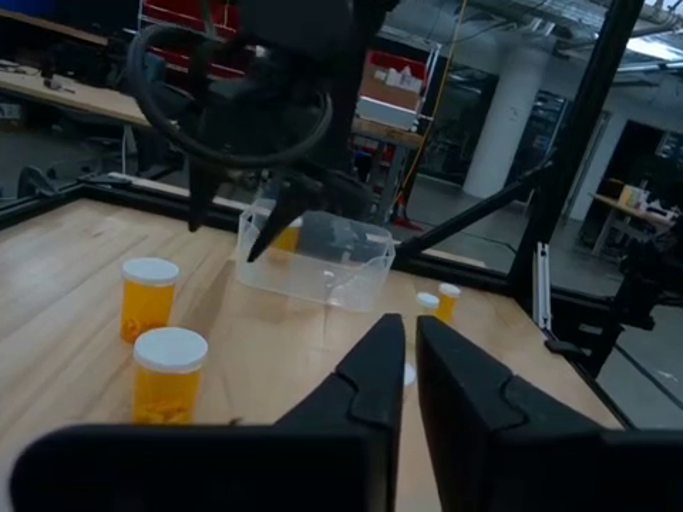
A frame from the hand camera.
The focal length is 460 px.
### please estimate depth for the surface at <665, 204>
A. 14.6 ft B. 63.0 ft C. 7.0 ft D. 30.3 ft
A.

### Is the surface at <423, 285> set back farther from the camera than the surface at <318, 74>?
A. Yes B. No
A.

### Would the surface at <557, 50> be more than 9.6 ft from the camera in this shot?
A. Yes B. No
A.

